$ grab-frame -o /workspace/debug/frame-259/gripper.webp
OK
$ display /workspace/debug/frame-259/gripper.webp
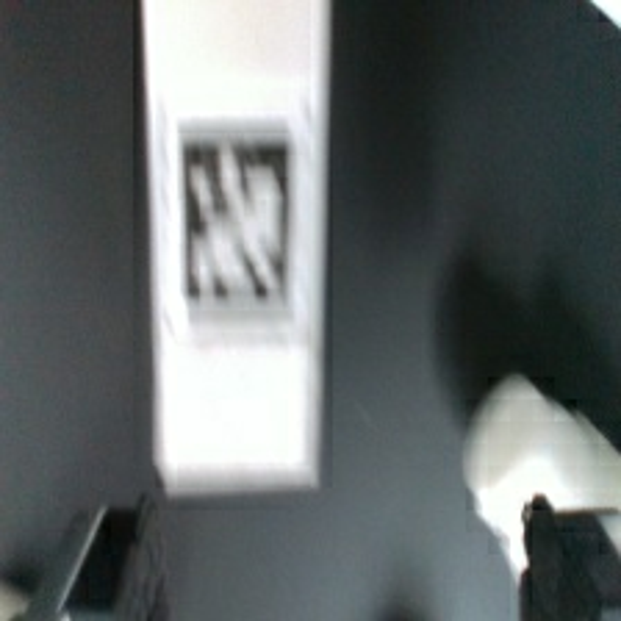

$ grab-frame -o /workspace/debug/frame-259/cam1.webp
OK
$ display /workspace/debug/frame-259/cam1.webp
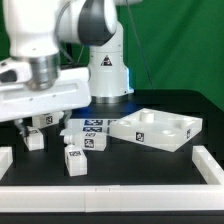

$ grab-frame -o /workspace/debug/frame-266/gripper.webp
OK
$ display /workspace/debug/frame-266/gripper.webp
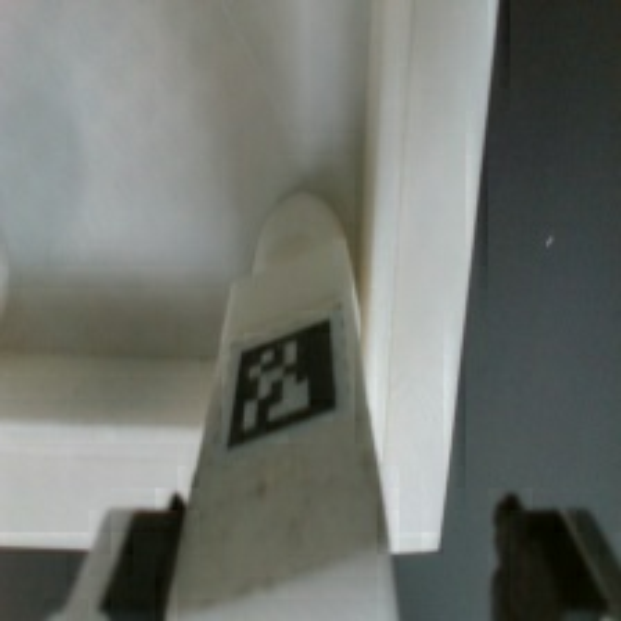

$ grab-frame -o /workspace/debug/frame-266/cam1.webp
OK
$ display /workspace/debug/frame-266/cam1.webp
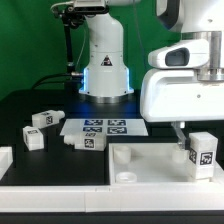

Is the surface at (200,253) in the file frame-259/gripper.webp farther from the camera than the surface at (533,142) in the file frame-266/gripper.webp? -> nope
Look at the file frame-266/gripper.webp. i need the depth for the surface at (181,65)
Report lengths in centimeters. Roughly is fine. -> approx. 13 centimetres
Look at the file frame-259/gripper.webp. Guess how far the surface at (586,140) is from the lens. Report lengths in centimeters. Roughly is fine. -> approx. 11 centimetres
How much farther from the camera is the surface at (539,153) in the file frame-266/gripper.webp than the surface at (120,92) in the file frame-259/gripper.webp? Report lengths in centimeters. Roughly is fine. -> 4 centimetres
